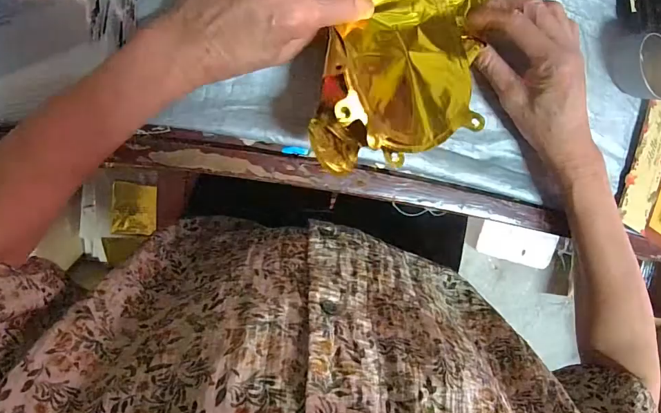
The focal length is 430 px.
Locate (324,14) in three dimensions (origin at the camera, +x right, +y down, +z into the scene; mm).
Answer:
(-2, -123, 253)

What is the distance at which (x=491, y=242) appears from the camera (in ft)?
3.19

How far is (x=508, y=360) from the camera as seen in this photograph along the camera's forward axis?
11.49 inches

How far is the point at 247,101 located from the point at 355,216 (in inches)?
10.07

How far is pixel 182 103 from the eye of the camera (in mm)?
305

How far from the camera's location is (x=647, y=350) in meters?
0.28

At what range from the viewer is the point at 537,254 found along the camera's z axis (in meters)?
1.01

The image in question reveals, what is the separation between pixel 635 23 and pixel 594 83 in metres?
0.10

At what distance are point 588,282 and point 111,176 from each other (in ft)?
3.04

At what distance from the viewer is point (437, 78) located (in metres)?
0.30

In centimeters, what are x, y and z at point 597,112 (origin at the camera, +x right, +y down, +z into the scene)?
(25.6, -9.9, 34.7)

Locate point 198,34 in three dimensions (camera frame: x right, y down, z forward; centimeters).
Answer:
(-8.1, -11.2, 24.8)

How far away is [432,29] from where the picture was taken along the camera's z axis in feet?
1.04

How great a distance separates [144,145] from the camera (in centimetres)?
30.5

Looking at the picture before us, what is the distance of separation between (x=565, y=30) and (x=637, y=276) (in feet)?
0.68

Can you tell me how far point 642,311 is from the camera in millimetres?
282
